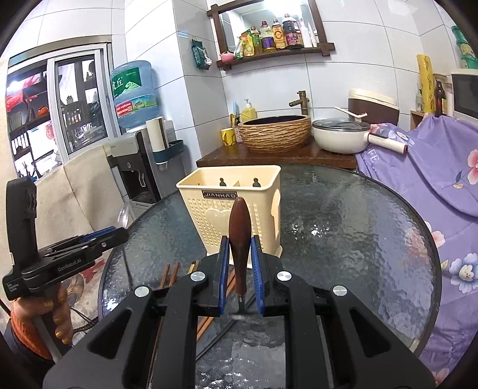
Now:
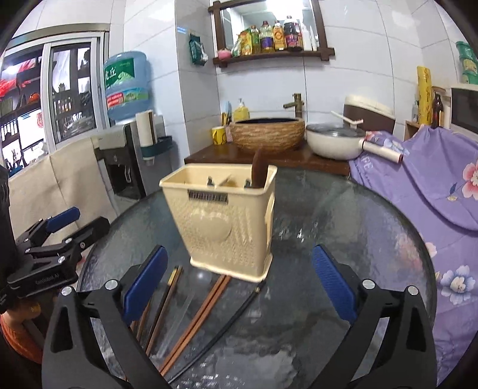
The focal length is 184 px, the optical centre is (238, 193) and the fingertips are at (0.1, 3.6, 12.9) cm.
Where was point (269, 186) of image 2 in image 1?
[273, 182]
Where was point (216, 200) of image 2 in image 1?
[228, 198]
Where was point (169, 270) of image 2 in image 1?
[186, 265]
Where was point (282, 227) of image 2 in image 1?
[292, 221]
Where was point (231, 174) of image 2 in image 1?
[240, 174]
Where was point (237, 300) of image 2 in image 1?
[248, 291]
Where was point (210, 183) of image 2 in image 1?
[222, 183]
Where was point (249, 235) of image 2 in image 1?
[258, 228]
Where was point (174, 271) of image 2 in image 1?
[192, 266]
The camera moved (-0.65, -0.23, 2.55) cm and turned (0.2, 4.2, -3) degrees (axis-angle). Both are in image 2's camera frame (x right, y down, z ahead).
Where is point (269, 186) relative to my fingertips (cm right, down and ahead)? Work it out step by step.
Same point in image 1: (273, 182)
Lens distortion: small
Corrected for the turn = (273, 182) rotated by (-0.2, -4.2, 3) degrees = (260, 184)
Shift in x = 260 − 269 = -9 px, too small to triangulate
Depth by eye ≈ 19.0 cm
Right of the camera ≈ 3.1 cm
Down from the camera ≈ -0.6 cm
From the fingertips = (right, down, depth) − fingertips = (3.1, -0.6, 19.0) − (0.1, 3.6, 12.9) = (3.0, -4.2, 6.1) cm
Between the fingers? no
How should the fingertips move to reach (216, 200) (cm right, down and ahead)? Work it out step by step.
Same point in image 1: (228, 198)
Lens distortion: small
Corrected for the turn = (228, 198) rotated by (-0.2, -4.2, 3) degrees = (214, 198)
Shift in x = 214 − 216 = -2 px, too small to triangulate
Depth by eye ≈ 20.4 cm
Right of the camera = (x − centre x) × depth ÷ focal length = (216 − 238) × 20.4 ÷ 184 = -2.4 cm
Down from the camera = (y − centre y) × depth ÷ focal length = (200 − 193) × 20.4 ÷ 184 = 0.8 cm
From the fingertips = (right, down, depth) − fingertips = (-2.4, 0.8, 20.4) − (0.1, 3.6, 12.9) = (-2.5, -2.8, 7.5) cm
Between the fingers? no
